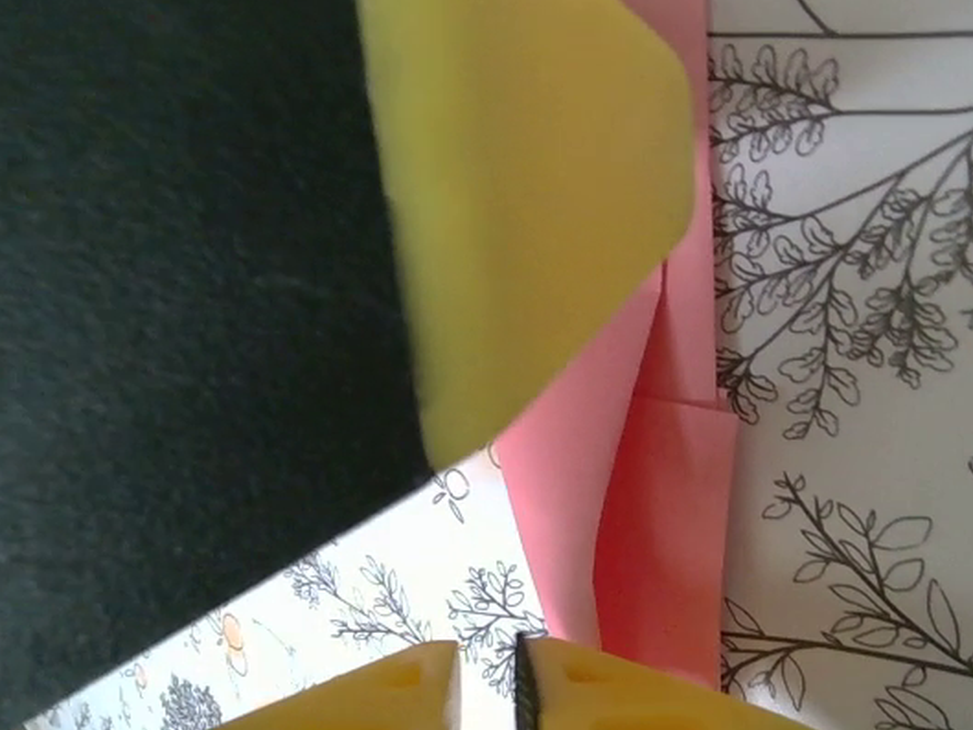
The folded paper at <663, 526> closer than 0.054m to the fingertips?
Yes
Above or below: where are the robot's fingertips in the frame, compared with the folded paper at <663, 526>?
Below
